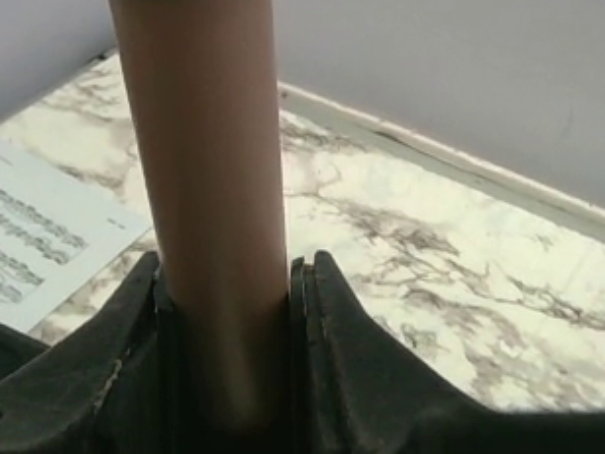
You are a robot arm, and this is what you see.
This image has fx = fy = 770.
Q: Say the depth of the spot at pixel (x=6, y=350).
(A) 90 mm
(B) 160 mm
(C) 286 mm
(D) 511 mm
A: (B)
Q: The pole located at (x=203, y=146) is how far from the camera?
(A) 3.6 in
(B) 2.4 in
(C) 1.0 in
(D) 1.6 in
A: (A)
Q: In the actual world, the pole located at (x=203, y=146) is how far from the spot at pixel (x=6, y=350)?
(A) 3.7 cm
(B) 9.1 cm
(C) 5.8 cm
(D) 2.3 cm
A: (B)
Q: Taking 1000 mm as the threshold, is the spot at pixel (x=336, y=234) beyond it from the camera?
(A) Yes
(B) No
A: (B)
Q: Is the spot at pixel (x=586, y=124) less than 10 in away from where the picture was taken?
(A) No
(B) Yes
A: (A)
